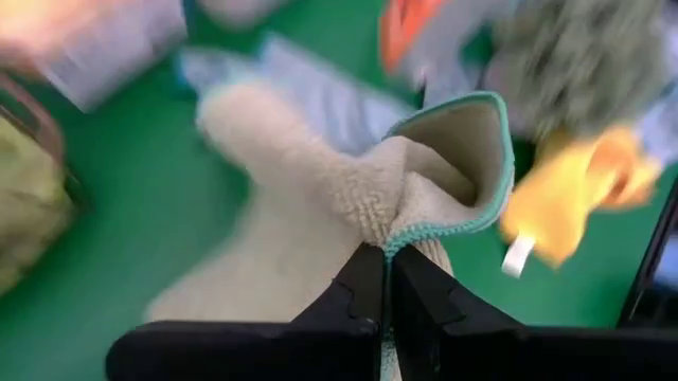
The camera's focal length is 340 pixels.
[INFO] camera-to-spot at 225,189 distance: 27.4 cm
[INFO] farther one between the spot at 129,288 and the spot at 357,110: the spot at 357,110
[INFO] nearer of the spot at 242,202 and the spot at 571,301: the spot at 242,202
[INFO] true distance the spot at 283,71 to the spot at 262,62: 1.9 cm
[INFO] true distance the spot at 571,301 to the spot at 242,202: 34.6 cm
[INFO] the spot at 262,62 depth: 29.6 cm
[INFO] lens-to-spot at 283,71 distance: 30.0 cm
